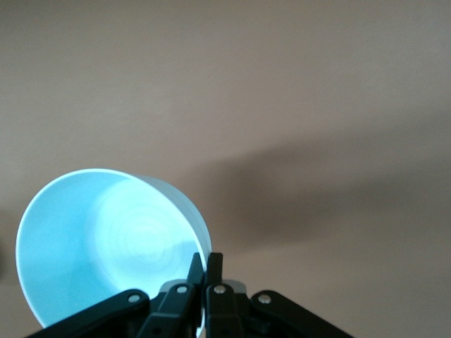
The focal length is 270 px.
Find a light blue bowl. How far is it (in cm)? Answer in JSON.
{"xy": [103, 232], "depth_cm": 19.0}
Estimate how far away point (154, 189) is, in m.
0.143
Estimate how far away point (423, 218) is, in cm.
32.6
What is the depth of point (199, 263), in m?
0.144
